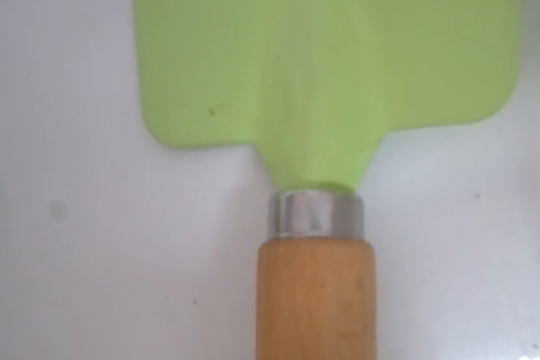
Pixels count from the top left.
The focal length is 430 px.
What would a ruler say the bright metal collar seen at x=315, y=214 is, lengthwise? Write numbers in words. two centimetres
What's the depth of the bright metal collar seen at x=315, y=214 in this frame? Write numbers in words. eight centimetres
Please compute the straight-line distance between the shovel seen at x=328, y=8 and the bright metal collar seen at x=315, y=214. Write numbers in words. four centimetres
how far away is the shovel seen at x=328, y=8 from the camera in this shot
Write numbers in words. eight centimetres
